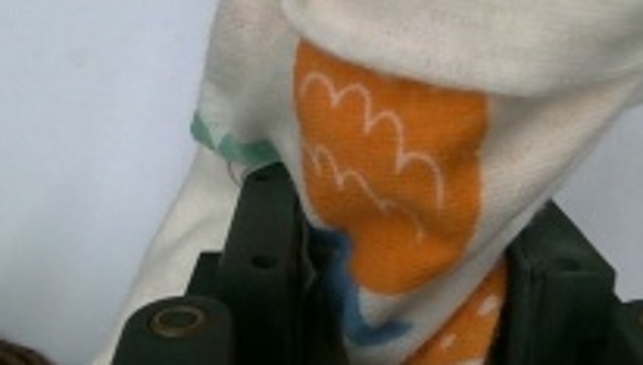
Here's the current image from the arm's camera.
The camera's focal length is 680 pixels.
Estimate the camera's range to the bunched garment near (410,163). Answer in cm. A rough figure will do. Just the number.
7
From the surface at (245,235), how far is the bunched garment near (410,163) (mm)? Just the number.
26
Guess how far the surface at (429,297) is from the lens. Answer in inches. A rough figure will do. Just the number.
3
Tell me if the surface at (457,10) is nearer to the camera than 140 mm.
yes
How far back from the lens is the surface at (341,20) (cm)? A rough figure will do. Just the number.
7
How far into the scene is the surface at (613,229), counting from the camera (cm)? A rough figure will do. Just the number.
23
